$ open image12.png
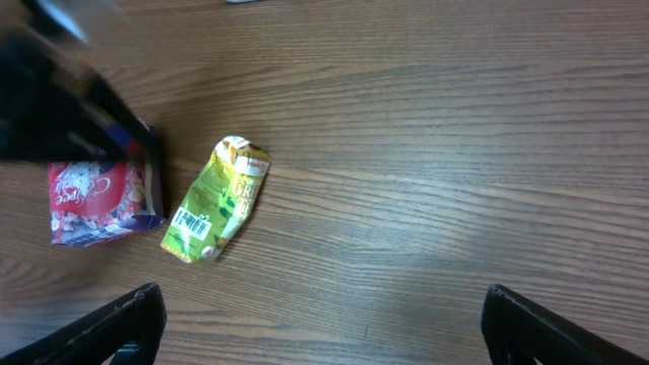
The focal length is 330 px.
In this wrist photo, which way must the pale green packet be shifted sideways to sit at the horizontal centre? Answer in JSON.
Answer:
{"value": "right"}
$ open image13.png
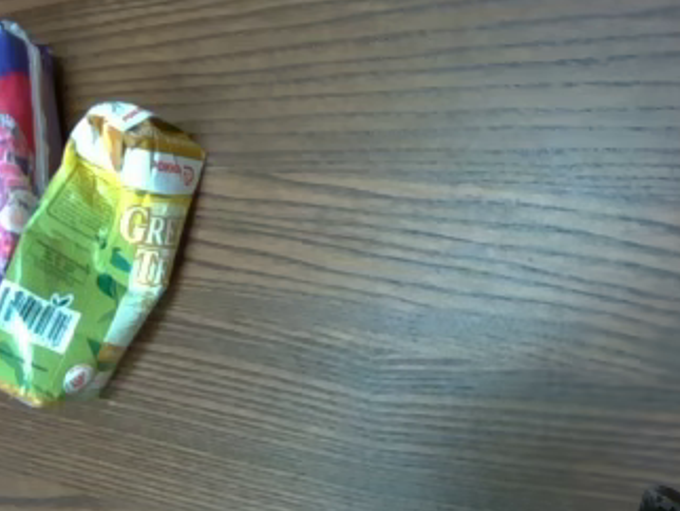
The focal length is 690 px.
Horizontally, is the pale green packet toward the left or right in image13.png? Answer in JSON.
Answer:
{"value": "left"}
